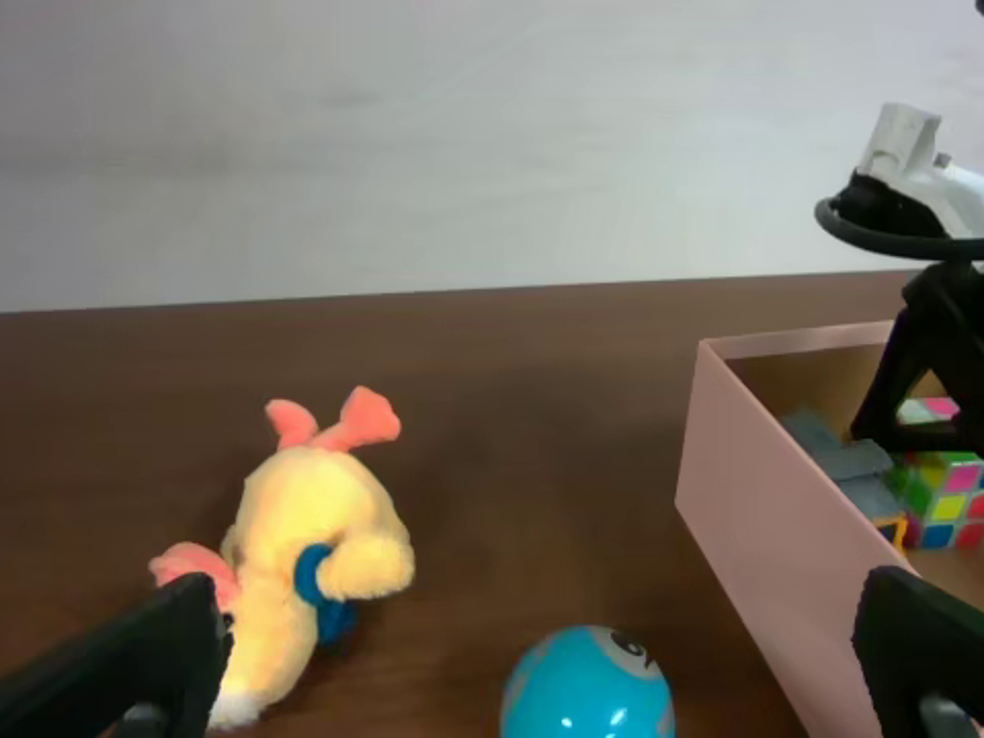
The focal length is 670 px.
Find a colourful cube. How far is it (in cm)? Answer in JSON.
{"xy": [966, 499], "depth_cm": 32.3}
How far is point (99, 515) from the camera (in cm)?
35.6
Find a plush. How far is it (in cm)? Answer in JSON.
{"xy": [314, 554], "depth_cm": 26.5}
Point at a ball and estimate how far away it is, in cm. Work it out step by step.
Location: (589, 687)
Edge pixels: (509, 681), (665, 681)
Size in pixels = 665 - 509 = 156 px
Physical size ≈ 5.2 cm
Depth = focal length * physical size / size in pixels = 670 * 5.2 / 156 = 22.3 cm
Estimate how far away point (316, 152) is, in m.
0.553
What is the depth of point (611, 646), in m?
0.222
